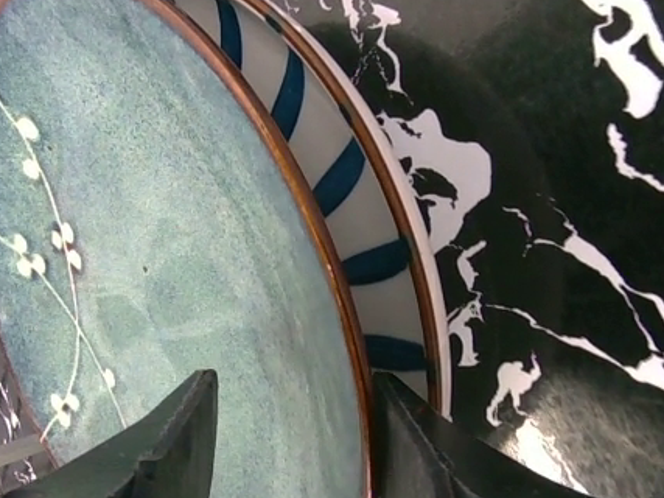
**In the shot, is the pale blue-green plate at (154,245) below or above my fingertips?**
Above

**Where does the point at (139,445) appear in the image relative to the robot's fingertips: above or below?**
Below

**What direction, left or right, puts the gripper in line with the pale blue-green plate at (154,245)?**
Left

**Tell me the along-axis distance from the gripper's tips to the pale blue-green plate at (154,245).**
6.0 centimetres

